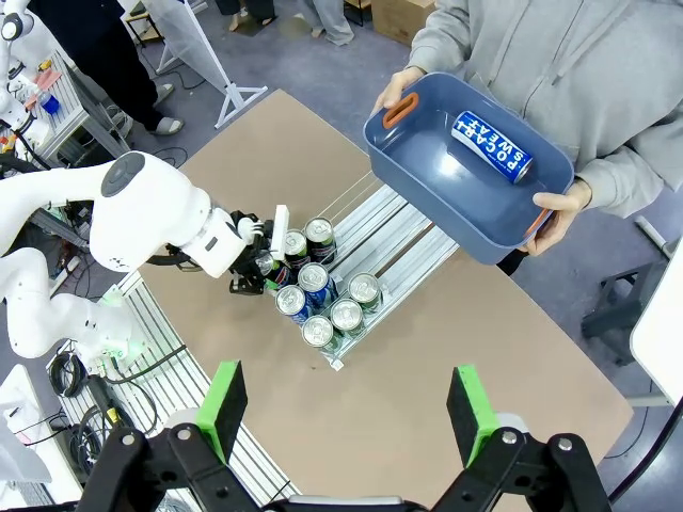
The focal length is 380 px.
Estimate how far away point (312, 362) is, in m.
0.738
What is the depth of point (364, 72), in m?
2.066
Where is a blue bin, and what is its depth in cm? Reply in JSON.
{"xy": [489, 213], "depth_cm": 58.9}
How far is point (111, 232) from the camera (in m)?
0.407
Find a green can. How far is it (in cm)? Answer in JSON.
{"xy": [345, 314], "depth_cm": 61.3}
